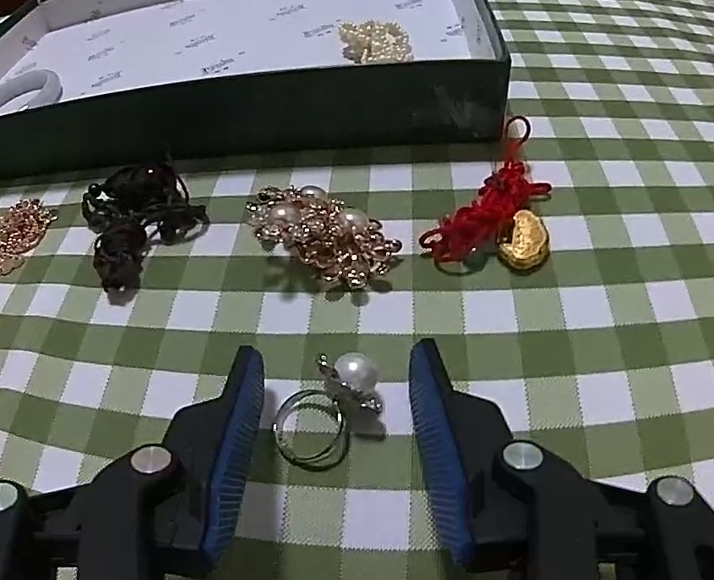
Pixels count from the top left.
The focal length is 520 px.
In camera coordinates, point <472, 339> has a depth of 13.6 cm.
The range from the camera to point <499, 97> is 16.9 cm.
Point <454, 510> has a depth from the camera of 7.2 cm.
